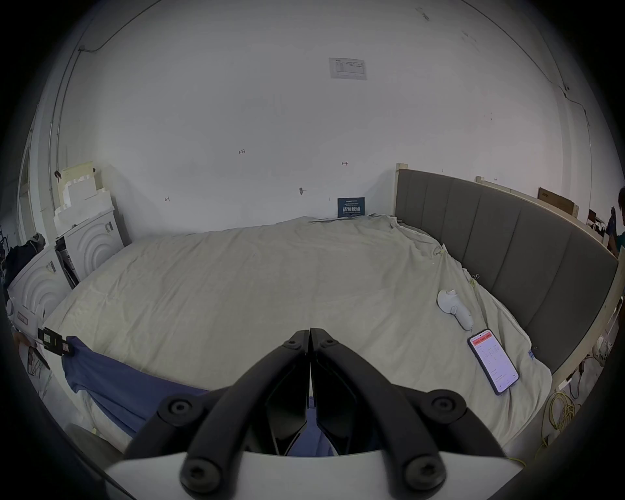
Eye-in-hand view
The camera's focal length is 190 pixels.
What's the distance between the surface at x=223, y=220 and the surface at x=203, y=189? 25.0 centimeters
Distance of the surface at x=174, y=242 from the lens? 94.4 centimeters
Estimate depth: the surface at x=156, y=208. 105.5 centimeters
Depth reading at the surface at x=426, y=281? 47.9 centimeters
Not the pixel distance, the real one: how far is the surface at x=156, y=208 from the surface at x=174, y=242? 43.7 centimeters
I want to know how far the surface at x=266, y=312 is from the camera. 44.5 centimeters
